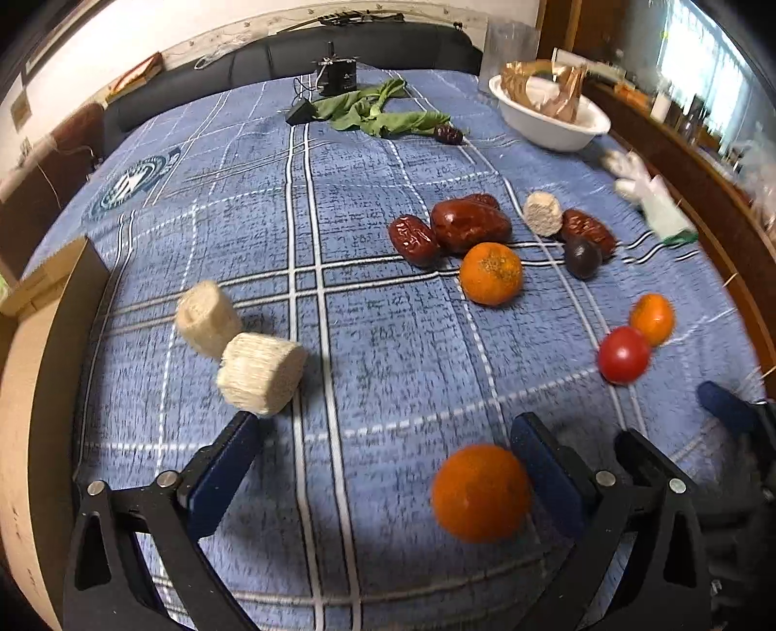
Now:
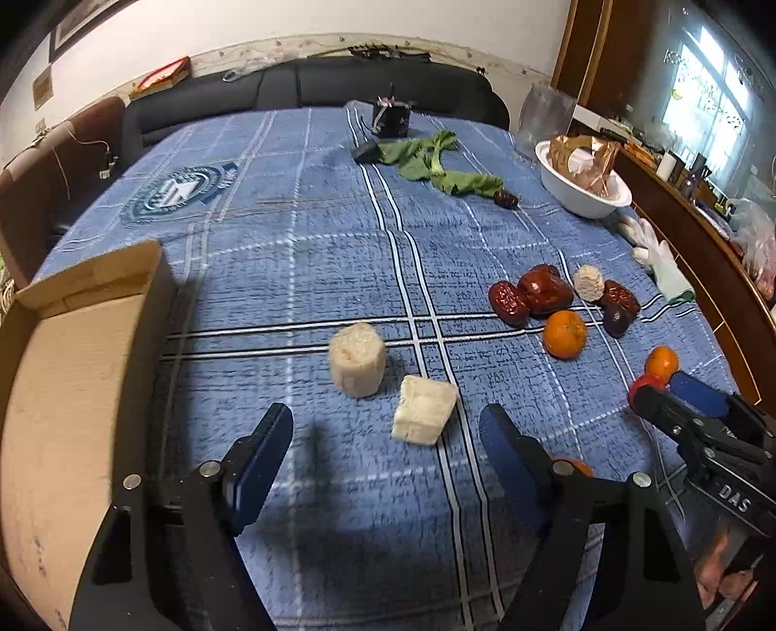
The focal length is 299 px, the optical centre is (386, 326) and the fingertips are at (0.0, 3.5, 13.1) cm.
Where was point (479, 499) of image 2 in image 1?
[335, 486]
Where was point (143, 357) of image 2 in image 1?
[69, 338]
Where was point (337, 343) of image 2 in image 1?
[182, 304]
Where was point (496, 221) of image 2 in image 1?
[423, 154]
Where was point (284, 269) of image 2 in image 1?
[188, 239]
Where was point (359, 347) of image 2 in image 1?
[197, 306]
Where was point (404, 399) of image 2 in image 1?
[225, 361]
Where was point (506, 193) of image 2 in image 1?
[448, 128]
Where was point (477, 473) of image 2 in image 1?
[338, 453]
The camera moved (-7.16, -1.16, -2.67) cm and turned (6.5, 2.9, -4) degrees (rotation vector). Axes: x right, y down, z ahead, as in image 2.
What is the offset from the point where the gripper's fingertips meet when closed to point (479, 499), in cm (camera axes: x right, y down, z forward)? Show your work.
Match in image 1: (335, 486)
Lens distortion: too large to triangulate
Depth ≈ 11.8 cm
Right of the camera ≈ 4.4 cm
Down from the camera ≈ 8.1 cm
Offset = (right, down, depth) - fingertips = (4.4, 8.1, 11.8) - (0.0, 3.5, 13.1) = (4.4, 4.6, -1.3) cm
Between the fingers? no
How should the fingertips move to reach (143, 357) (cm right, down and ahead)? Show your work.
Match in image 1: (69, 338)
Lens distortion: too large to triangulate
Depth ≈ 11.8 cm
Right of the camera ≈ -12.8 cm
Down from the camera ≈ 1.6 cm
Offset = (right, down, depth) - fingertips = (-12.8, 1.6, 11.8) - (0.0, 3.5, 13.1) = (-12.8, -1.9, -1.3) cm
Between the fingers? no
